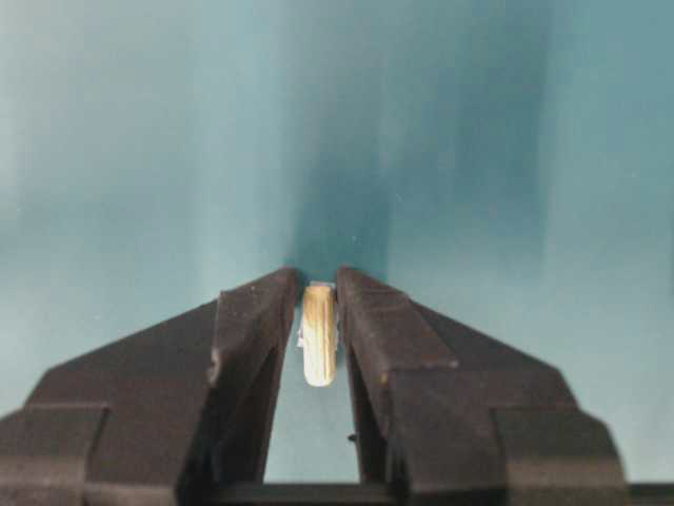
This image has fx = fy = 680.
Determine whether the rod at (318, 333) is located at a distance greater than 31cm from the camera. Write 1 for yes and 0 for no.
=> 0
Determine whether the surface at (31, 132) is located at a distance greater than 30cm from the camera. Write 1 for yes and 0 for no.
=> 0
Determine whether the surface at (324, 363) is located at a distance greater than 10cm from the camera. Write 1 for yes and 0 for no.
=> 1
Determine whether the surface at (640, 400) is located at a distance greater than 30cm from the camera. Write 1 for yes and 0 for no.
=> 0
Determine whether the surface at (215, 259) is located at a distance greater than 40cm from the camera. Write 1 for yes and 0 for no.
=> 0
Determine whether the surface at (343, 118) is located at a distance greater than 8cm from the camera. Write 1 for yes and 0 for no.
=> 1
